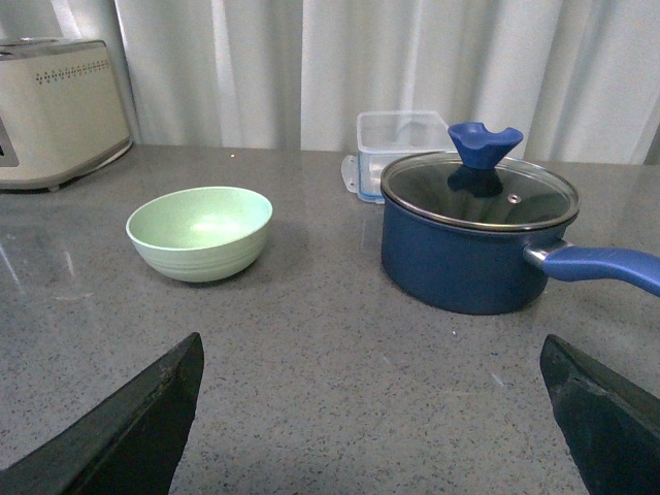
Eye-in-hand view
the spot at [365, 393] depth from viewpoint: 0.272 m.
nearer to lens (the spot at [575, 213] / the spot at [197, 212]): The spot at [575, 213].
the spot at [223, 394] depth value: 0.273 m.
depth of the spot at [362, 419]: 0.255 m.
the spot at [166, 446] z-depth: 0.082 m.
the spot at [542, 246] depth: 0.295 m.
